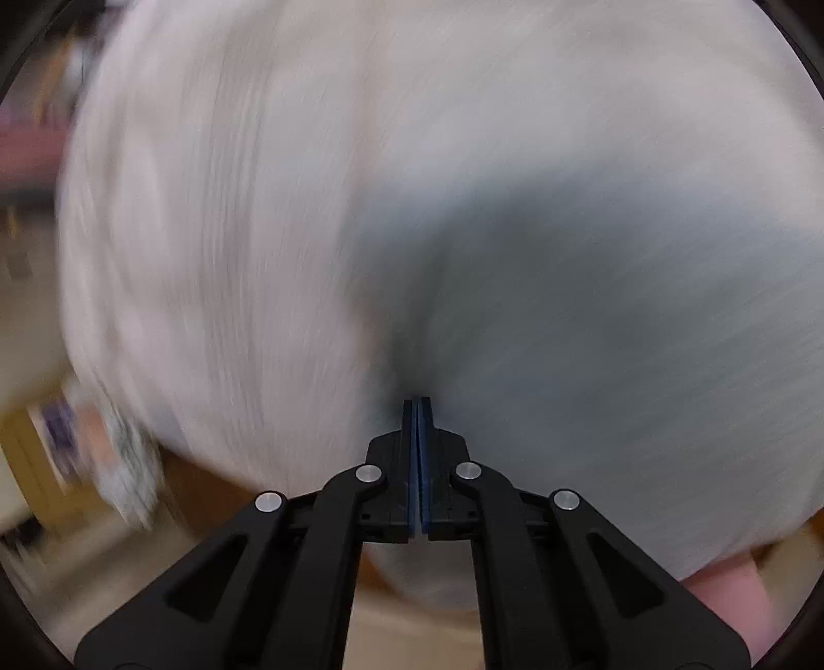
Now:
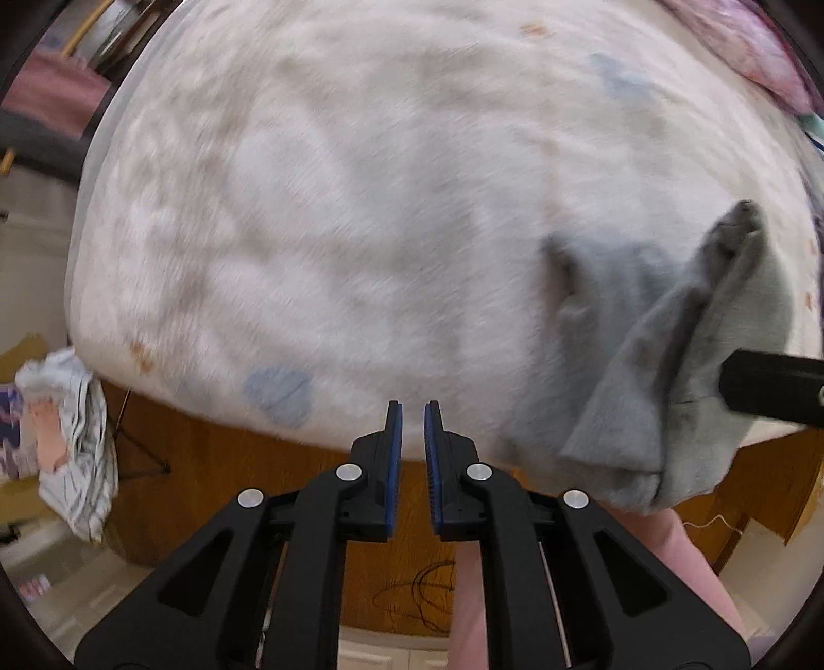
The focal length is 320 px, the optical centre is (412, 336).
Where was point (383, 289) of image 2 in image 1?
[176, 365]
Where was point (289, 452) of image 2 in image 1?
hidden
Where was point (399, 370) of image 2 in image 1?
[208, 441]
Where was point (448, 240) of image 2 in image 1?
[205, 305]
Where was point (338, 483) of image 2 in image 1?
on the gripper
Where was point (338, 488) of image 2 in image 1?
on the gripper
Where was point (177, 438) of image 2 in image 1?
hidden
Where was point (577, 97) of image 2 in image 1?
out of view
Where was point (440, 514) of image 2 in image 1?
on the gripper
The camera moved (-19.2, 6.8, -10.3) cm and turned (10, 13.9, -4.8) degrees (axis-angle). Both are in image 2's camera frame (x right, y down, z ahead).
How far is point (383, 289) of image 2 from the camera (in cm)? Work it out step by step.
In image 1: (176, 365)
Lens distortion: too large to triangulate
Depth ~ 23.7 cm
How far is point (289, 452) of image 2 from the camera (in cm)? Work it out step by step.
In image 1: hidden, so can't triangulate
Depth ~ 88.6 cm
